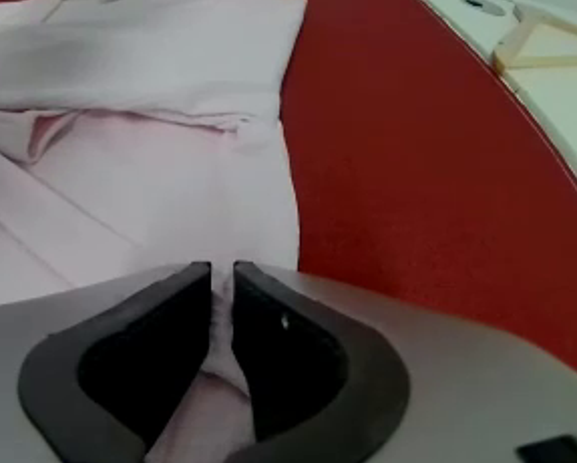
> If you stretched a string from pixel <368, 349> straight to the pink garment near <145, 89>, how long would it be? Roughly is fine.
approximately 0.17 m
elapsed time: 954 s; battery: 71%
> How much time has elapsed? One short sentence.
The elapsed time is 954 s.
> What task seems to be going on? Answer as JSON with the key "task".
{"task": "folding or handling a cloth"}
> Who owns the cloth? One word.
Unknown
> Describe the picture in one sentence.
A dark-fingered gripper is at a pale pink cloth that lies partly folded on a red surface.
